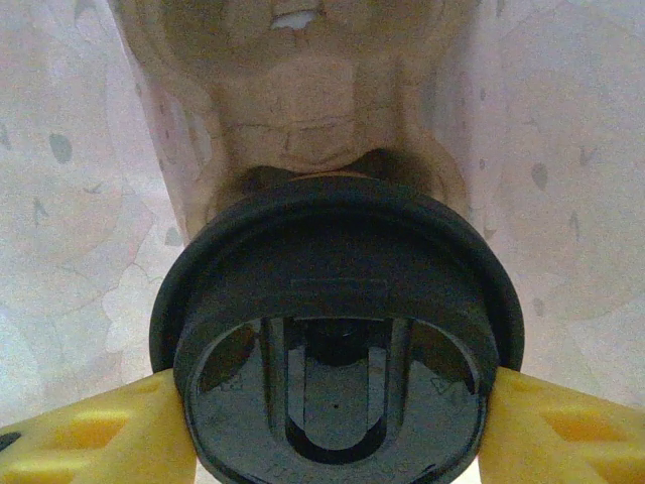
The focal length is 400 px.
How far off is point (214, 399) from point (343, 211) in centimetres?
4.8

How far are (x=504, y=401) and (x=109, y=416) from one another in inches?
2.92

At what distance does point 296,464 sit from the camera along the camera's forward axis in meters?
0.087

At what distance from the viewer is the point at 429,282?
7.7 cm

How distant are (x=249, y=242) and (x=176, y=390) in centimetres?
3.5

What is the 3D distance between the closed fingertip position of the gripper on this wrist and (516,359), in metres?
0.045

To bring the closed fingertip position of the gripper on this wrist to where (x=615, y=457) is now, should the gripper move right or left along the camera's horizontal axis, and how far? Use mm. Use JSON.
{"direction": "right", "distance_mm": 40}

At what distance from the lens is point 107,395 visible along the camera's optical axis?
7.7 cm

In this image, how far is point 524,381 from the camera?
80mm

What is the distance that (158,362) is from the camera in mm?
95

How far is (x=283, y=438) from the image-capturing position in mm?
84

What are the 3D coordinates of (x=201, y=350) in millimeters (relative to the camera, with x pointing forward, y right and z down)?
(77, -25, 21)

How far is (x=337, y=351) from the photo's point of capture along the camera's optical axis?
0.079 metres

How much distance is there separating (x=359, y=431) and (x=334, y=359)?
0.062 feet

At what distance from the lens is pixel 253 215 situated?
0.280 feet

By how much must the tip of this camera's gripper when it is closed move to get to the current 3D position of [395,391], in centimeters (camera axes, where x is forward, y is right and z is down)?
(-1.2, 1.3, -0.4)

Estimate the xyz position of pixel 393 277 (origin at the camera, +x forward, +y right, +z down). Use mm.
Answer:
(76, 13, 7)

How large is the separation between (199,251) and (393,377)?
4.9 centimetres

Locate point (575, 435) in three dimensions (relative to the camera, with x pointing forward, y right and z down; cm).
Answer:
(6.6, 4.2, 3.2)

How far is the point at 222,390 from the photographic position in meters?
0.080

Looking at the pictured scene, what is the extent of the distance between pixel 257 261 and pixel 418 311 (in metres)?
0.034
